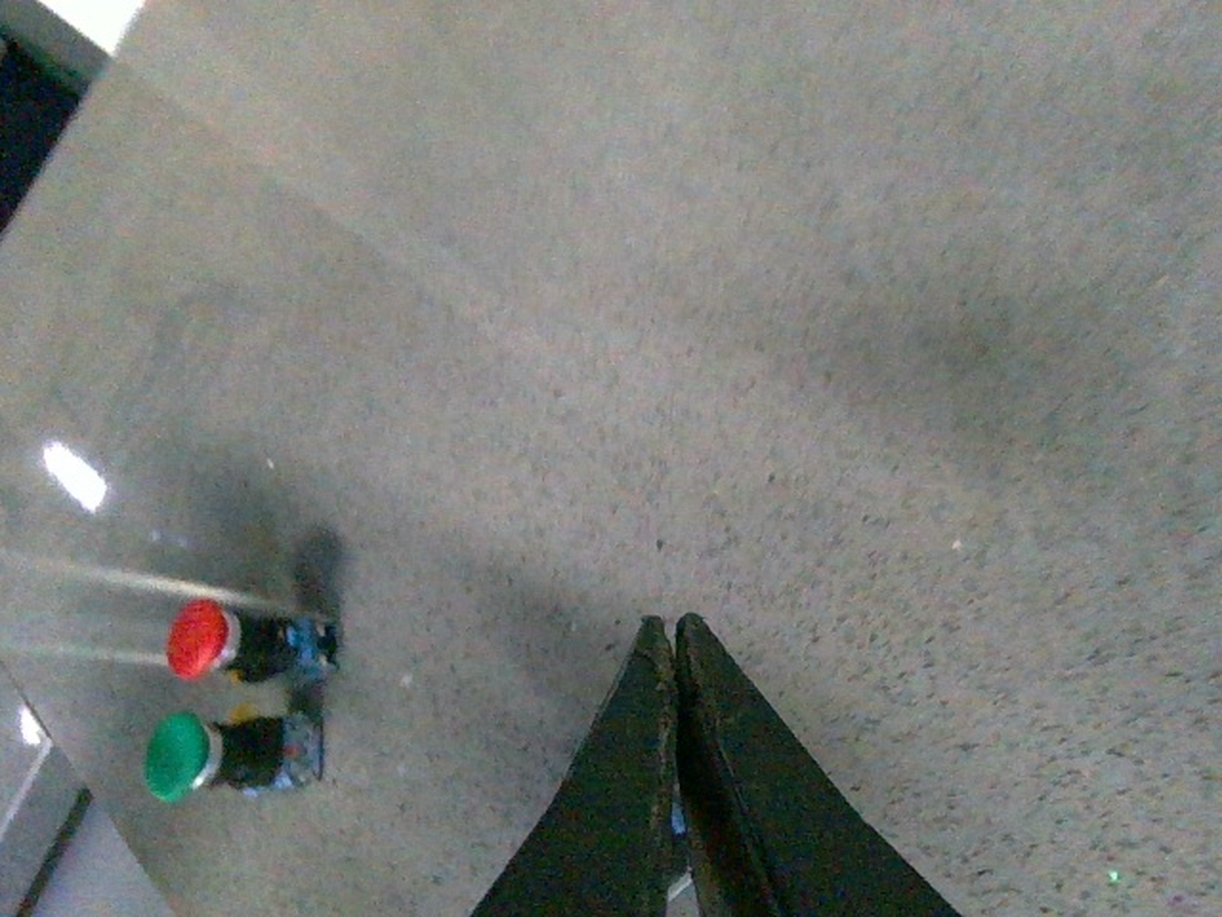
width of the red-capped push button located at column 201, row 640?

approx. 31 millimetres

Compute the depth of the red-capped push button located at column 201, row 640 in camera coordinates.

approx. 351 millimetres

